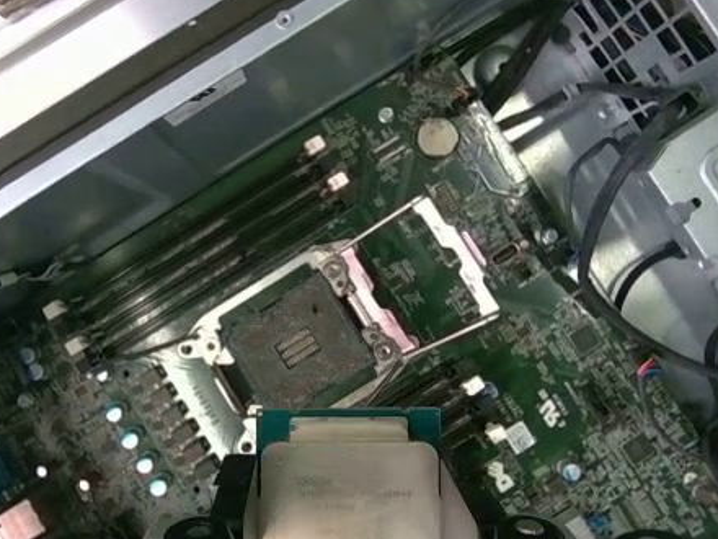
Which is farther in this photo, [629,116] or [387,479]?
[629,116]

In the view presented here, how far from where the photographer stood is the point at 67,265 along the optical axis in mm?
308

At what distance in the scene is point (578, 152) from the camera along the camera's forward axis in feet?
1.129

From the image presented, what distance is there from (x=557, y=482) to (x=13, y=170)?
28.0cm

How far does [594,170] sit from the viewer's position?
34.4 cm

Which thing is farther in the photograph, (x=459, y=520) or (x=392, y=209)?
(x=392, y=209)

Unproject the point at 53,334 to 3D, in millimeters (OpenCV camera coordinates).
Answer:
(-153, 32, 315)

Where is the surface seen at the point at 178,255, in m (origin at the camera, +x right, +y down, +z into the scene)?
(-0.090, -0.007, 0.316)

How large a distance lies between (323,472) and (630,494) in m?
0.229

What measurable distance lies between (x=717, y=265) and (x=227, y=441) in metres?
0.263

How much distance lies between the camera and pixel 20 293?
298mm

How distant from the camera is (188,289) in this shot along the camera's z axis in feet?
1.040

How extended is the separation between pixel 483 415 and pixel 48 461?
213mm

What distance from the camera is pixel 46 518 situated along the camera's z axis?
0.958 ft

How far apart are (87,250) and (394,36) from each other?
0.587 ft

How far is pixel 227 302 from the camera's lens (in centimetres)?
31.8

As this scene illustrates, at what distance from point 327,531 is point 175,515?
188 millimetres

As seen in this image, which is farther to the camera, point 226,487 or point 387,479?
point 387,479

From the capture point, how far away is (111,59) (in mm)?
341

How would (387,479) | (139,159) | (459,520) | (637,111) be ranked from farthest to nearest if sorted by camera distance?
1. (637,111)
2. (139,159)
3. (387,479)
4. (459,520)

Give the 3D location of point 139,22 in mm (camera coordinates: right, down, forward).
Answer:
(-121, -136, 342)

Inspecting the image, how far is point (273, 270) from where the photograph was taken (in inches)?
12.58

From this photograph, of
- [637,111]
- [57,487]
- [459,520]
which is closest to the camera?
[459,520]
